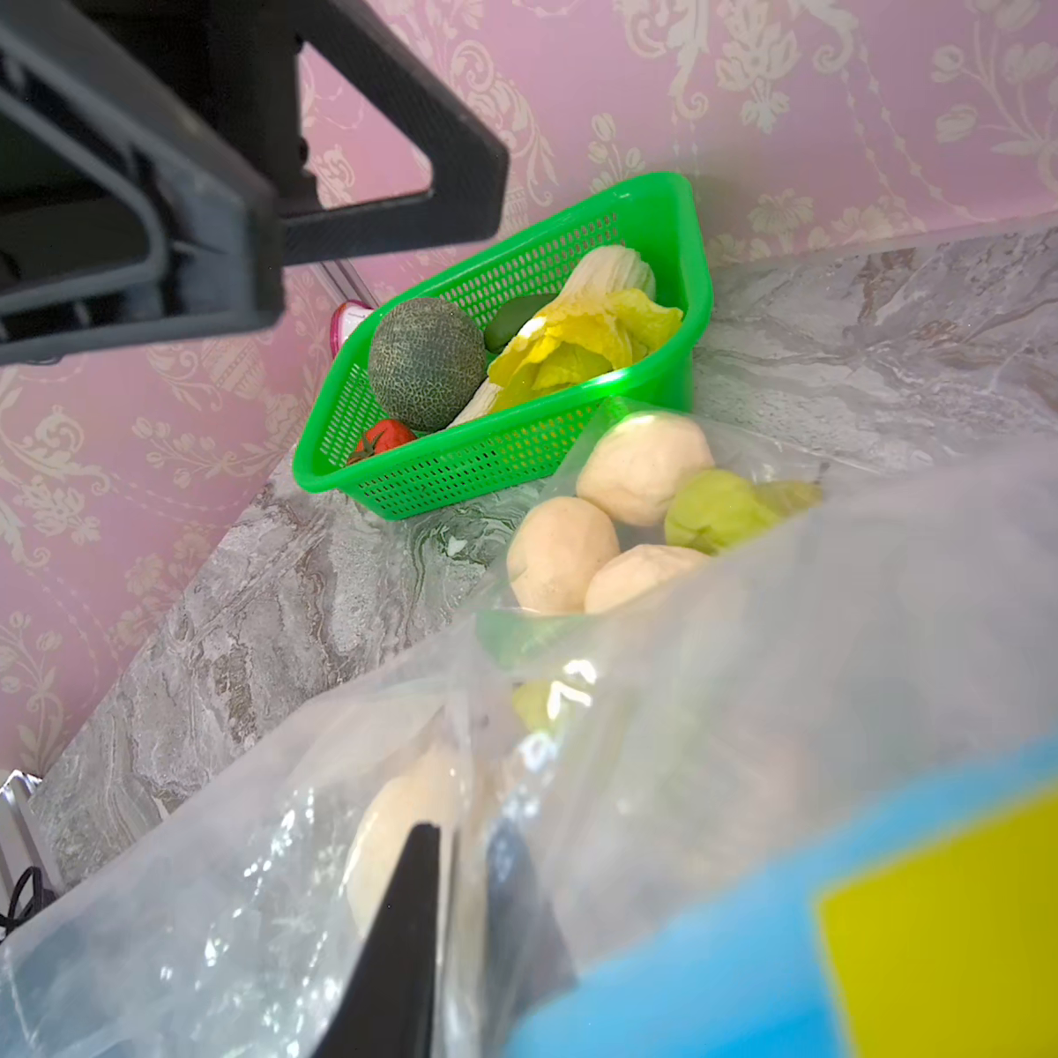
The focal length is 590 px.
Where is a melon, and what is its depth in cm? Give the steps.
Pixel: (429, 343)
Endpoints: (377, 329), (471, 397)
Size in pixels = sqrt((471 - 377)^2 + (397 - 329)^2) = 116 px
Real size: about 10.5 cm
Depth = focal length * real size / size in pixels = 590 * 10.5 / 116 = 53.4 cm
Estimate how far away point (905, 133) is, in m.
0.43
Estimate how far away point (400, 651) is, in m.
0.48
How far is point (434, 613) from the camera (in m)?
0.48
